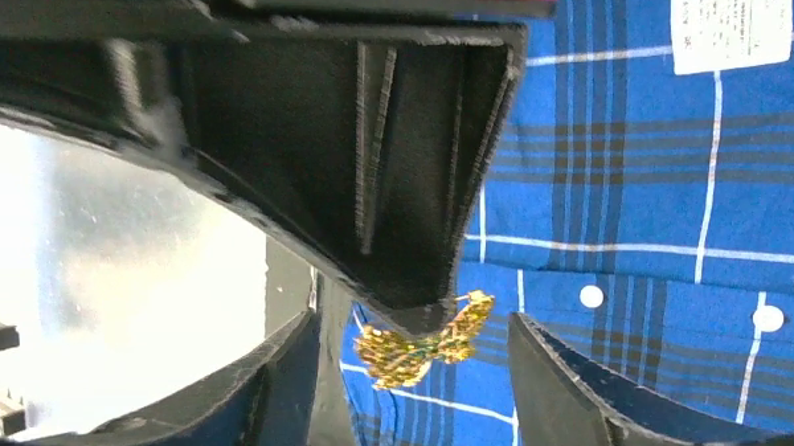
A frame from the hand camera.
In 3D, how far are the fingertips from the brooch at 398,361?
1.0 centimetres
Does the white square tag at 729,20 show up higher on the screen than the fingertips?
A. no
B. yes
B. yes
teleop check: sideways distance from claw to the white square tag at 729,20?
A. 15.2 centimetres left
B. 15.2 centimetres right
B. 15.2 centimetres right
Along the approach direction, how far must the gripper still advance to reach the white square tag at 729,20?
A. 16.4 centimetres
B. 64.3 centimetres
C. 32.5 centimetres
A. 16.4 centimetres
